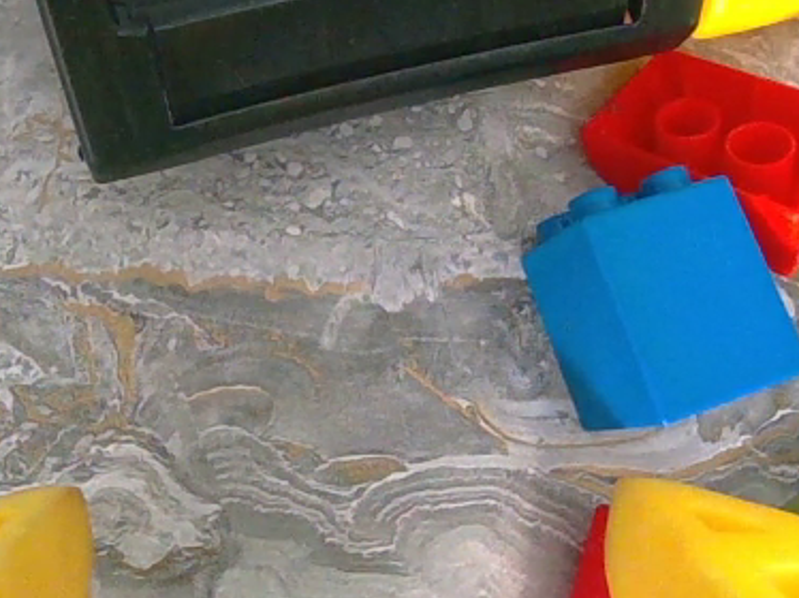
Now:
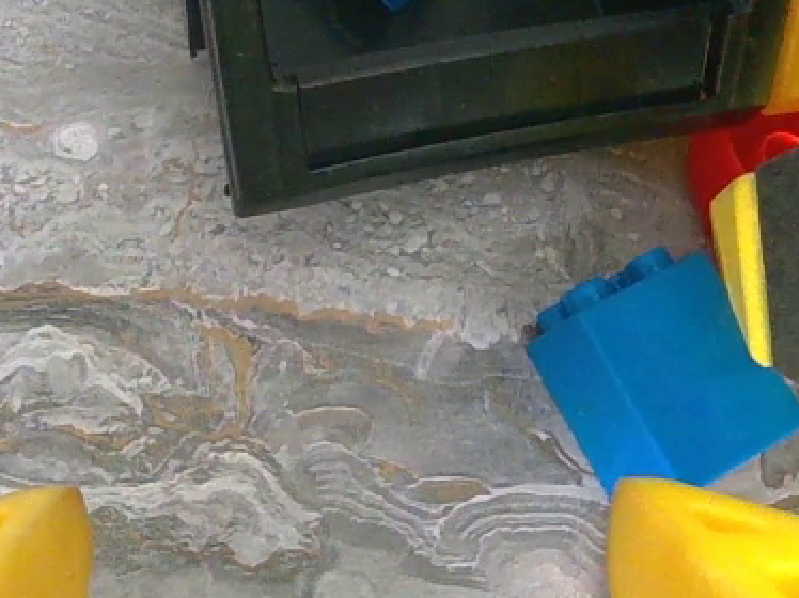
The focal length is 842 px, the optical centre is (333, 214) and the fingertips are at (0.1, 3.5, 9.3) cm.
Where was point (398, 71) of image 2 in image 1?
[270, 5]
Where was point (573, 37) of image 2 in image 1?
out of view
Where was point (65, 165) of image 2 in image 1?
out of view
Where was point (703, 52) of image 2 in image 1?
out of view
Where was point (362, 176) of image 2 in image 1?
[239, 129]
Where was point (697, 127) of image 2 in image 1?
[627, 53]
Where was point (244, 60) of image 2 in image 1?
[77, 0]
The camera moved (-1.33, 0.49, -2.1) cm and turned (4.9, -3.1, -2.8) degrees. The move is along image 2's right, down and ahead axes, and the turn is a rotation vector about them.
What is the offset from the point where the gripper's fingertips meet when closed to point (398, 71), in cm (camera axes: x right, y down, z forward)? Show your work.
Match in image 1: (270, 5)
Lens distortion: small
With the camera's turn undone = (270, 5) rotated by (-4.9, 3.1, 2.8) degrees = (325, 79)
Disparity in x = 325 - 398 = -73 px
Pixels from centre = 325 - 333 = -8 px
Depth = (focal length · move right - pixels from centre · move ahead) / disparity = (842 · (-1.33) - (-8) · (-2.1)) / (-73) = (-1119.86 - 16.8) / (-73) = -1136.66 / (-73) = 15.6 cm
Right of the camera = (x - centre x) · depth / focal length = (398 - 333) · 15.6 / 842 = 1.2 cm
Down from the camera = (y - centre y) · depth / focal length = (71 - 214) · 15.6 / 842 = -2.6 cm
Offset = (right, down, depth) - fingertips = (1.2, -2.6, 15.6) - (0.1, 3.5, 9.3) = (1.1, -6.1, 6.3) cm
Between the fingers? no
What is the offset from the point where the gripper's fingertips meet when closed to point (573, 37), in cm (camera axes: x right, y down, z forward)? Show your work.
Match in image 1: out of view, so can't triangulate
Depth ≈ 16.9 cm
Right of the camera = (x - centre x) · depth / focal length = (573 - 333) · 16.9 / 842 = 4.8 cm
Down from the camera = (y - centre y) · depth / focal length = (37 - 214) · 16.9 / 842 = -3.6 cm
Offset = (right, down, depth) - fingertips = (4.8, -3.6, 16.9) - (0.1, 3.5, 9.3) = (4.7, -7.1, 7.6) cm
Between the fingers? no
